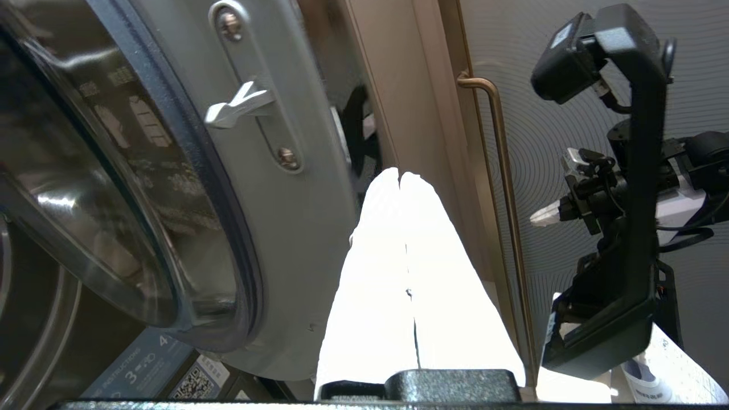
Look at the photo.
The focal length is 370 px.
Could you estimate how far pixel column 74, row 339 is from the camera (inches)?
About 19.3 in.
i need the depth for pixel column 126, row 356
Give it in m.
It's roughly 0.543 m from the lens.
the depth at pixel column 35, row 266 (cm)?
Its depth is about 46.1 cm.
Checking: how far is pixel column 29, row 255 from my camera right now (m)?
Roughly 0.457 m.
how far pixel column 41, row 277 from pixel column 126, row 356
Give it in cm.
It's about 16.2 cm.
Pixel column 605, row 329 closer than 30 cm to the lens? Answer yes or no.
no
